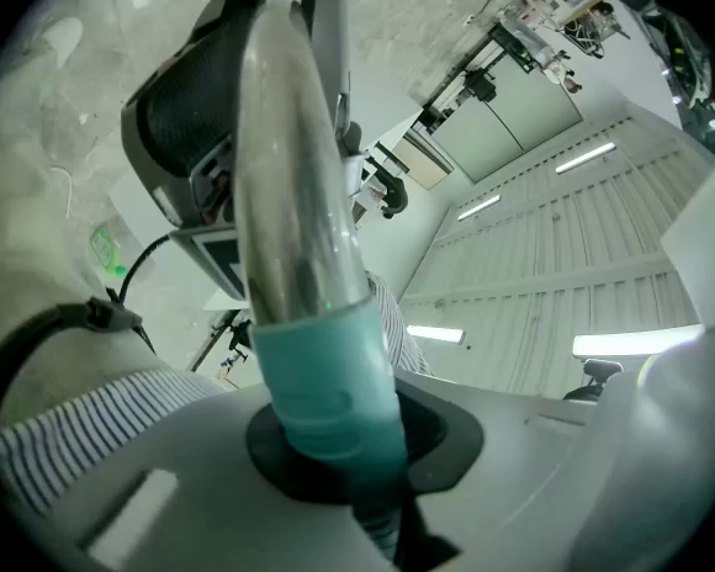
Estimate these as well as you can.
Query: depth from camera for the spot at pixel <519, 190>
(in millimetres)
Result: Approximately 2825 mm.
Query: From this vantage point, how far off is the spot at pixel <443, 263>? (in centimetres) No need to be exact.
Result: Approximately 382 cm.
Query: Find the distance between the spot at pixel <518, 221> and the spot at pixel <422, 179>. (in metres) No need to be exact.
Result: Approximately 2.81 m.
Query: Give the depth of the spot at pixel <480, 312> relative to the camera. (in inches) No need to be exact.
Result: Approximately 94 in.
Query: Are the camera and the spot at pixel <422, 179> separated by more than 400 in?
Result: No.
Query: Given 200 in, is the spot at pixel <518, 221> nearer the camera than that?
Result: Yes.
